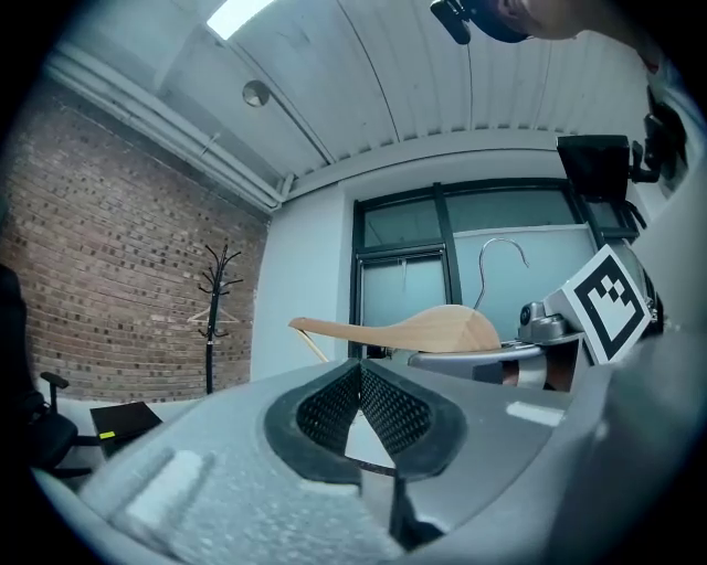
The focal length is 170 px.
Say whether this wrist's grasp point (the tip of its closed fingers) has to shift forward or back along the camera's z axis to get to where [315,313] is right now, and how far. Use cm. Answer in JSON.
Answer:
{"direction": "forward", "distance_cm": 127.4}

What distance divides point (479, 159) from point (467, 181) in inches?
11.38

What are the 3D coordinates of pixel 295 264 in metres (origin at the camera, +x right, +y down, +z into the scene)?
(-0.609, -0.162, 1.626)

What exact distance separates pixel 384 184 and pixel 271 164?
52.36 inches

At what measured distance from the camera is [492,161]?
1.046 m

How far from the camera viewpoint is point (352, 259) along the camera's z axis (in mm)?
1619

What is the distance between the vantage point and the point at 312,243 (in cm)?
160.0

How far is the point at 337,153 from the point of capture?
4.899ft

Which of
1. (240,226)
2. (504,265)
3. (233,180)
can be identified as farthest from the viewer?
(240,226)

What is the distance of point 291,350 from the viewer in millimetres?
1399

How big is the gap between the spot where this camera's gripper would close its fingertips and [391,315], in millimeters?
1406

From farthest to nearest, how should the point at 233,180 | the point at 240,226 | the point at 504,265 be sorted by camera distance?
1. the point at 240,226
2. the point at 233,180
3. the point at 504,265

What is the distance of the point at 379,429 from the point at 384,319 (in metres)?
1.443

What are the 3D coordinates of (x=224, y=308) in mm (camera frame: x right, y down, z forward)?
(-1310, 283, 1407)

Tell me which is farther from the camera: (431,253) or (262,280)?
(262,280)

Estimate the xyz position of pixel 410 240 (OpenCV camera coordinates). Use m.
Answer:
(0.538, -0.398, 1.575)

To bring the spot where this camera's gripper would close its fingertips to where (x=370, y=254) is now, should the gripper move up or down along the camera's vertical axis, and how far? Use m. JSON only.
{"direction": "up", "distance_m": 0.297}

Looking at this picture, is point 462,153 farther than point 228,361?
No

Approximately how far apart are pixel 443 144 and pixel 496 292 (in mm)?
1364

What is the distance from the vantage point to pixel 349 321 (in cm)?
148.6

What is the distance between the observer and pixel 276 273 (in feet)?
5.615

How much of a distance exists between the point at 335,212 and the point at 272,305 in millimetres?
1153

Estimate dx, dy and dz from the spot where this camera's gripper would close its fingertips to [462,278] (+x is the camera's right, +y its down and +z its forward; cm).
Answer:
(85.3, -6.6, 110.6)

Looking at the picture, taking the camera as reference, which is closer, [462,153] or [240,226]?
[462,153]

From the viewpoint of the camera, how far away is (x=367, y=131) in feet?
4.062

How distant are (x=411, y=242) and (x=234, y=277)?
1801mm

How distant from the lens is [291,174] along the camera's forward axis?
173.9 cm
